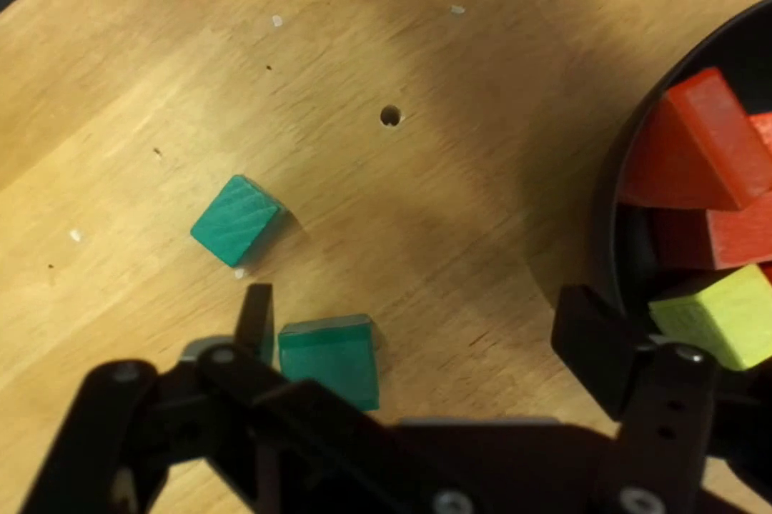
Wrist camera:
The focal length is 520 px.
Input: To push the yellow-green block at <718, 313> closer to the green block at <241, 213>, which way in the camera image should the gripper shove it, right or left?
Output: Left.
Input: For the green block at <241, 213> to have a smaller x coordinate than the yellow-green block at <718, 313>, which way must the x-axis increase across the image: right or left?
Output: Right.
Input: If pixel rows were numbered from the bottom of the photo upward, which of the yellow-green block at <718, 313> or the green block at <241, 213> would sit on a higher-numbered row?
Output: The green block.
